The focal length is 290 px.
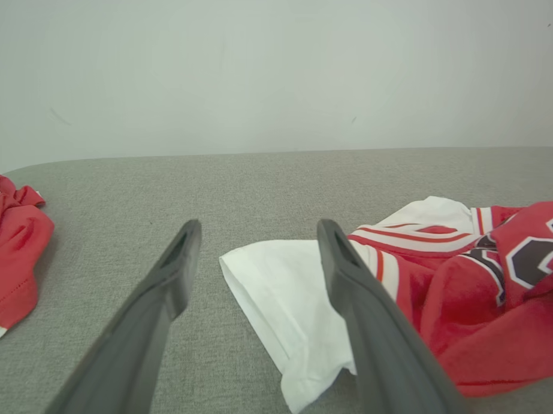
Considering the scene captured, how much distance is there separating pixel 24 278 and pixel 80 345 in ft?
0.211

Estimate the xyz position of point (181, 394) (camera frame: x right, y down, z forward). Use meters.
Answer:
(-0.052, 0.103, 0.157)

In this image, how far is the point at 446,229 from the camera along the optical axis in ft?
0.797

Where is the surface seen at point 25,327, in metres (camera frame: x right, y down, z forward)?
(-0.163, 0.079, 0.176)

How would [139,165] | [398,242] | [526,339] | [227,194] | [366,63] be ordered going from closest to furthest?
[526,339] < [398,242] < [227,194] < [139,165] < [366,63]

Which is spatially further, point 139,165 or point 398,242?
point 139,165

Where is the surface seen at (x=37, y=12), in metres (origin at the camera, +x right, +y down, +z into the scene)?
(-0.375, -0.308, 0.408)

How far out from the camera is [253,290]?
194 millimetres

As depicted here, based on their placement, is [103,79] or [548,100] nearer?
[103,79]

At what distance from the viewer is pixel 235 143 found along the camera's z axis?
584mm

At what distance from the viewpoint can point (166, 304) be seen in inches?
2.94

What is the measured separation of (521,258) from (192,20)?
20.50 inches

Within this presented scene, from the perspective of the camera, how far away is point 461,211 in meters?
0.288

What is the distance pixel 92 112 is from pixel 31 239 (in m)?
0.387

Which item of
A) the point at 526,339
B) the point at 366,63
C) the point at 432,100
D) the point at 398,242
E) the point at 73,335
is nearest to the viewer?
the point at 526,339

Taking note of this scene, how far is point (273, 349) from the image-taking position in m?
0.178

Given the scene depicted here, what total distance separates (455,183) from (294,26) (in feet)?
1.180

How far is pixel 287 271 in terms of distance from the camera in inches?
7.74

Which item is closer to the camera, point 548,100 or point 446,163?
point 446,163

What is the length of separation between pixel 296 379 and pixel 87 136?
566 mm

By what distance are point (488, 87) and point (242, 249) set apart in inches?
26.58

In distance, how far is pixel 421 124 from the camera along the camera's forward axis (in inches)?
25.11

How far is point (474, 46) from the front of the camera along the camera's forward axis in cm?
56.8
